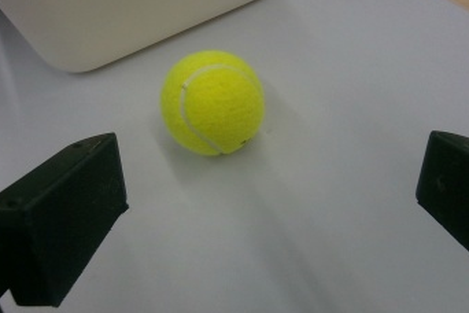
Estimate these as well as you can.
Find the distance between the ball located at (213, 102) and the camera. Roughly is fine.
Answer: Depth: 17 cm.
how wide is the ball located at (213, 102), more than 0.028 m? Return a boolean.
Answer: true
